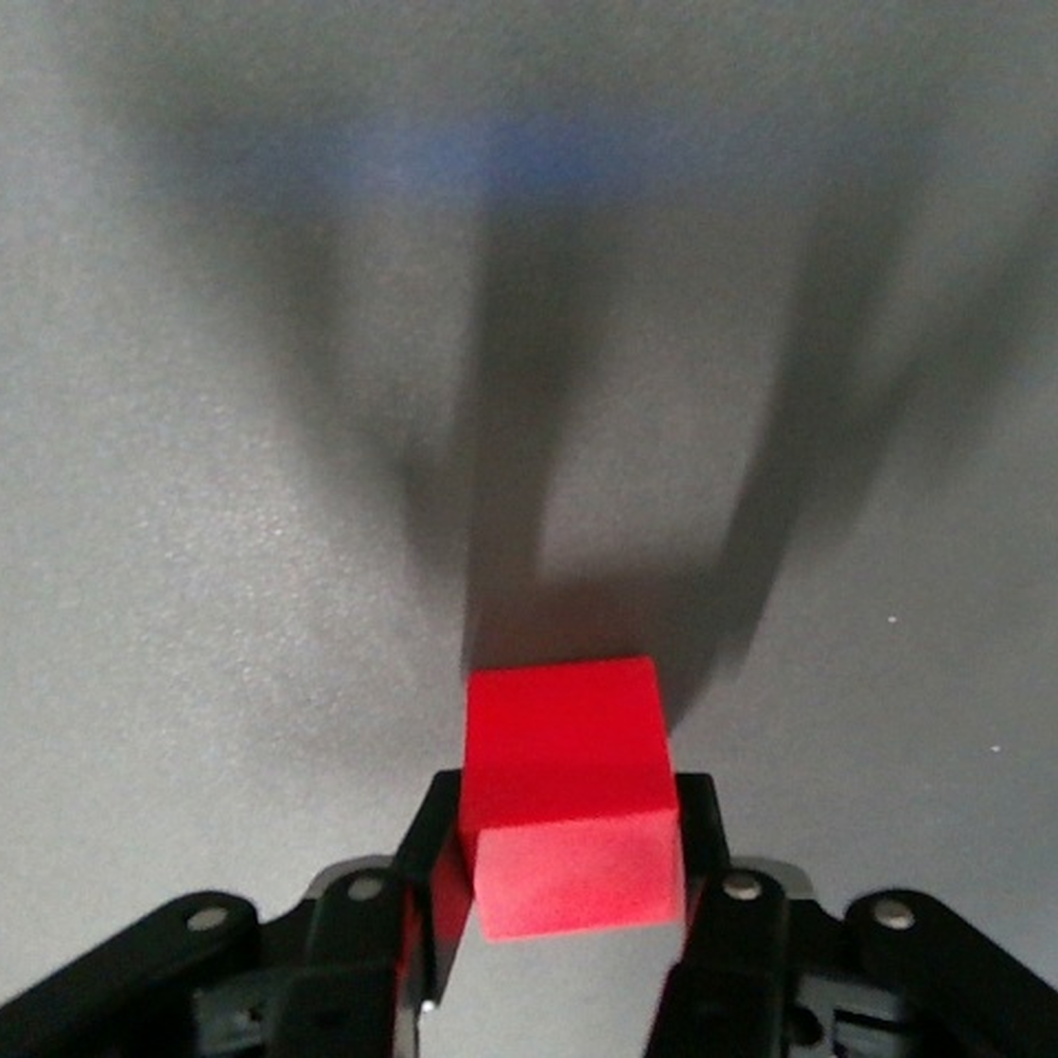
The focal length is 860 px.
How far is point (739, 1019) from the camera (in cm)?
8.4
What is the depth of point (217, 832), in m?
0.19
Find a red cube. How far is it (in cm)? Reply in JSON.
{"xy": [569, 805], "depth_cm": 13.5}
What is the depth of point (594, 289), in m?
0.13
